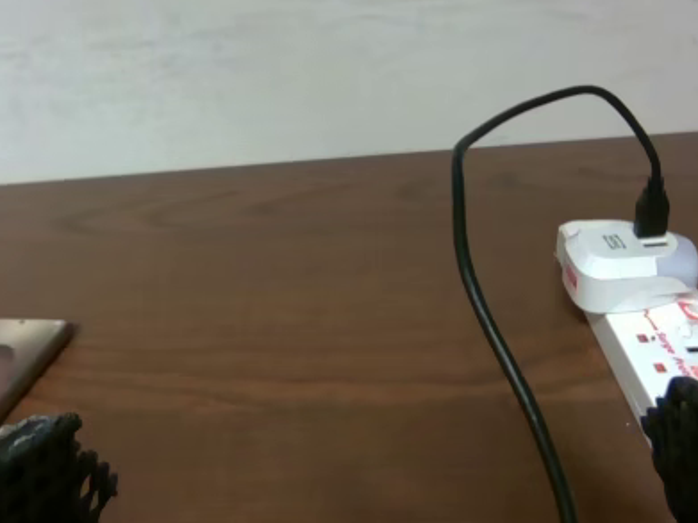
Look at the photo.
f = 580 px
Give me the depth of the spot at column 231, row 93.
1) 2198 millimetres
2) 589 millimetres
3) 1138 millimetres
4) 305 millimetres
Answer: 2
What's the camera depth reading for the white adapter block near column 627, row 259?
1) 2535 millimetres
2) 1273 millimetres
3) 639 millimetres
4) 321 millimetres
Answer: 4
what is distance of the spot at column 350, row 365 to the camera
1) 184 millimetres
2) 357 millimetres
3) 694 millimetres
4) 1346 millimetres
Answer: 2
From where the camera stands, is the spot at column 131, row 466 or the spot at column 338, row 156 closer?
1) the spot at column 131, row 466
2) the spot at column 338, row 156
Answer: 1
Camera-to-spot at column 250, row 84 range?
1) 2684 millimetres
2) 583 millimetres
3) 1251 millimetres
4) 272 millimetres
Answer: 2
